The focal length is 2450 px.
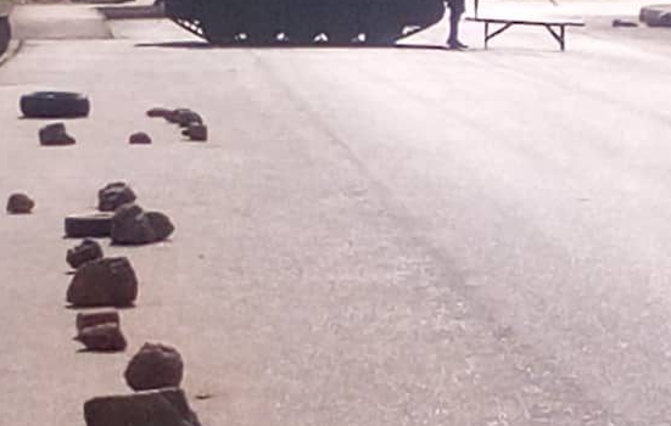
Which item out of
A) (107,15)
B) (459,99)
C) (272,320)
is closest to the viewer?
(272,320)

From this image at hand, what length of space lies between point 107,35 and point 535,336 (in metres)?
32.3

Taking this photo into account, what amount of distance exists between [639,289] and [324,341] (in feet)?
6.89

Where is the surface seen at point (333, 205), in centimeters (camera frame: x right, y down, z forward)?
(-1, -5, 1486)

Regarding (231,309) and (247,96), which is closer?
(231,309)

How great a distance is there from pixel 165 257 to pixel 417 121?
372 inches

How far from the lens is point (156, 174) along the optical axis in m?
16.7

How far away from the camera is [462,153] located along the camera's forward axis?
59.9ft

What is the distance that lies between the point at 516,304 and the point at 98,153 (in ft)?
25.9

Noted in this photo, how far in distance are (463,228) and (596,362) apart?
14.0 feet

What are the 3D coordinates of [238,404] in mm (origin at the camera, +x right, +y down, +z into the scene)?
(-339, 667, 8524)

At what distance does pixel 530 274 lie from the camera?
1180cm

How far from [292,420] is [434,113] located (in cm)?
1448

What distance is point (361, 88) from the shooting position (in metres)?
26.7

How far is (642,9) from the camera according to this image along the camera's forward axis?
53.3 m

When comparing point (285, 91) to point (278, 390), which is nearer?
point (278, 390)

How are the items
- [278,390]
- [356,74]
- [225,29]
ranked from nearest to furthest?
[278,390]
[356,74]
[225,29]

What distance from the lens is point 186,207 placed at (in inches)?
576

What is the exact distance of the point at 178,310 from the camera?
1060 centimetres

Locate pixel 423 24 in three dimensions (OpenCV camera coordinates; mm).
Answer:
(1416, -3040, 39717)

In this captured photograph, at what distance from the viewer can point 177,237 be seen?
13.1 metres

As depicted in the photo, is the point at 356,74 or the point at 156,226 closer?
the point at 156,226

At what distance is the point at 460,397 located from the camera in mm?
8672
